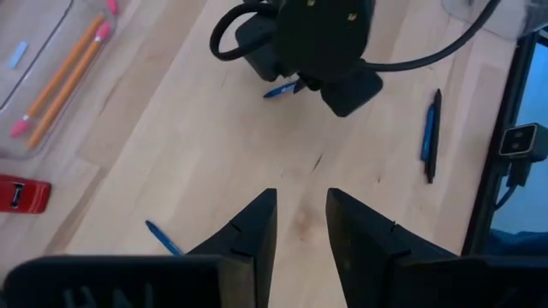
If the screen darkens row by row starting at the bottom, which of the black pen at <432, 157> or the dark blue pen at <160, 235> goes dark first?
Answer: the dark blue pen
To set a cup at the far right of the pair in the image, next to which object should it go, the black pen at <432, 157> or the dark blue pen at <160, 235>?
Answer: the black pen
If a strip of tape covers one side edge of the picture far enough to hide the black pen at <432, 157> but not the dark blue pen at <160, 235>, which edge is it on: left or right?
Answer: right
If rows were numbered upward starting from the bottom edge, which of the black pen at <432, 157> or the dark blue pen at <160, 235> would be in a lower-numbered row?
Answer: the dark blue pen
